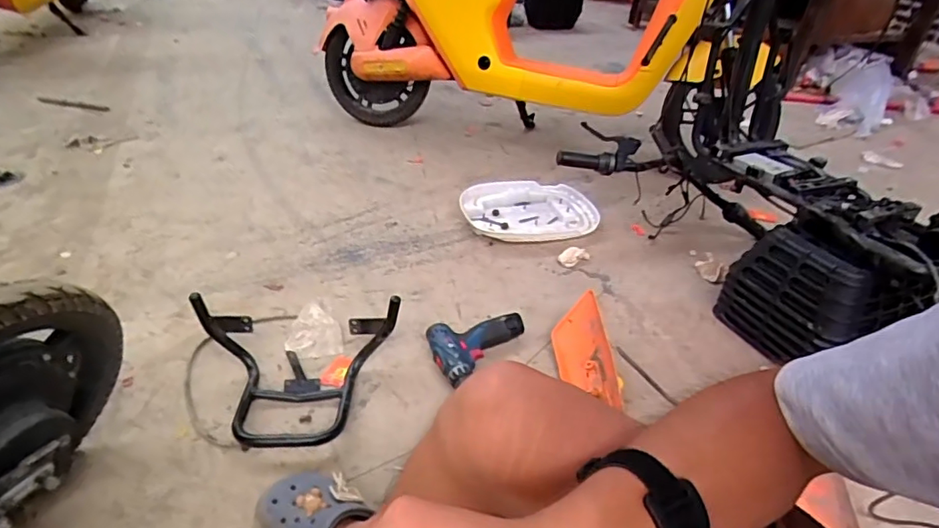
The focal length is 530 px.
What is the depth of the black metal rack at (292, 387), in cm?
85.3
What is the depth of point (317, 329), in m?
1.035
